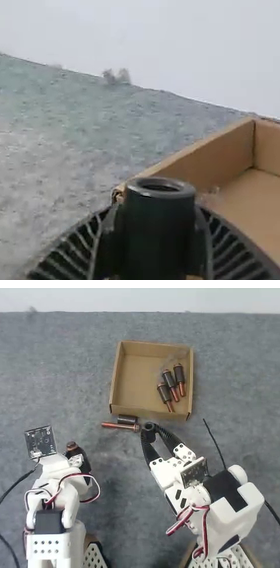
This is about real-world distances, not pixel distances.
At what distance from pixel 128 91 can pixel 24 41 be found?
0.198m

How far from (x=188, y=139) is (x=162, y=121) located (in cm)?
4.6

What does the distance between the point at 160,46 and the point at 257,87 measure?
122mm

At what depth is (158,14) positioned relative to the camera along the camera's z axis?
0.494 m

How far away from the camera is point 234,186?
0.325 meters

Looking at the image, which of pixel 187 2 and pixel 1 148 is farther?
pixel 187 2

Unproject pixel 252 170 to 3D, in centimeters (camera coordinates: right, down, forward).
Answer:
(8.6, 2.4, 34.5)

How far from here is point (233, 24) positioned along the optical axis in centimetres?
44.6

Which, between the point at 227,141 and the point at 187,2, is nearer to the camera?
the point at 227,141

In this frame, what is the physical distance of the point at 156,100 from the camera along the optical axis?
0.496 m

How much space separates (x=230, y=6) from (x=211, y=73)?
0.073 metres

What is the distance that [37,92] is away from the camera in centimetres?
50.9

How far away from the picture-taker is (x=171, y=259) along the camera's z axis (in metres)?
0.117

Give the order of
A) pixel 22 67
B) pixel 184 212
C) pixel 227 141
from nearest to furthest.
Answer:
pixel 184 212, pixel 227 141, pixel 22 67

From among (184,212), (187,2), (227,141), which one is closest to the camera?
(184,212)

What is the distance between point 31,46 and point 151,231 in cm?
55.7

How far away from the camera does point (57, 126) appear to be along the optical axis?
42.5 cm

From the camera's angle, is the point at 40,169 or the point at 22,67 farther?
the point at 22,67

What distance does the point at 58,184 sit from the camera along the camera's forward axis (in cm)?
33.1

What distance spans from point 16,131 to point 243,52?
229mm

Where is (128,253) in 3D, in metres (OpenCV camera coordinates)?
(-0.003, 0.029, 0.120)

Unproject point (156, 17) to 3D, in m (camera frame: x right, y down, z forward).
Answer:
(0.018, -0.134, 0.497)

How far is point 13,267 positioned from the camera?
25.3cm
